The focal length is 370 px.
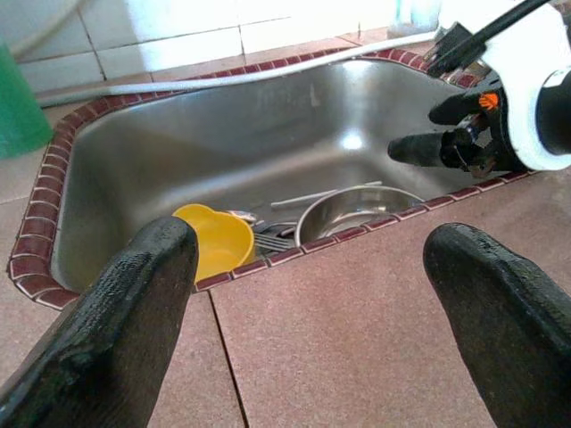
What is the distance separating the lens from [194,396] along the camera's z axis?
13.5cm

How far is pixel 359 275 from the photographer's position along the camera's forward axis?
0.174 meters

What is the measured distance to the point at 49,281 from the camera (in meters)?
0.193

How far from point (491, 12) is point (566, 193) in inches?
4.37

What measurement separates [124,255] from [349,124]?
19.23 inches

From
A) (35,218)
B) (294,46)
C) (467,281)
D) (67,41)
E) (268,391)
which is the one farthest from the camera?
(294,46)

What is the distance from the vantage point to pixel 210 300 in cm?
16.9

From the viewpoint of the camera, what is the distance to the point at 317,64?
0.459 meters

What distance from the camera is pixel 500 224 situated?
192 millimetres

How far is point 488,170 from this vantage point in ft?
0.761

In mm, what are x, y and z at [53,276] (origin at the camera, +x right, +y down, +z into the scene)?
(-132, 34, 199)

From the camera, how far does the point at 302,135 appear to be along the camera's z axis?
1.722 feet

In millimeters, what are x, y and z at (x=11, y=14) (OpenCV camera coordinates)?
(-305, -222, 392)

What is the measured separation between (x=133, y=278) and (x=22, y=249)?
19.0 cm

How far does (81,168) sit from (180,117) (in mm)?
142

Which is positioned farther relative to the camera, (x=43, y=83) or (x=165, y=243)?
(x=43, y=83)

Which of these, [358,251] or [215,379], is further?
[358,251]
